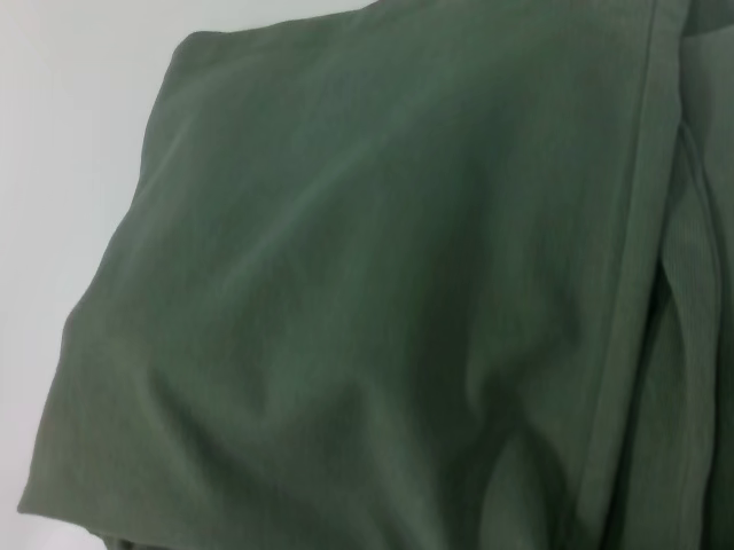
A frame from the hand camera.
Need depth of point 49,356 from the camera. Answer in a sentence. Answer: The estimated depth of point 49,356 from the camera is 357 mm.
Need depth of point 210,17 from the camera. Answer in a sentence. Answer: The estimated depth of point 210,17 from the camera is 373 mm.
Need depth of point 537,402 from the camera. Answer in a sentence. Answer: The estimated depth of point 537,402 from the camera is 231 mm.
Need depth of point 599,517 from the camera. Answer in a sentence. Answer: The estimated depth of point 599,517 from the camera is 215 mm.
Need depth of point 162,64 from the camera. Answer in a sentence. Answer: The estimated depth of point 162,64 from the camera is 382 mm.
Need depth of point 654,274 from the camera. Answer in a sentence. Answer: The estimated depth of point 654,274 from the camera is 225 mm.
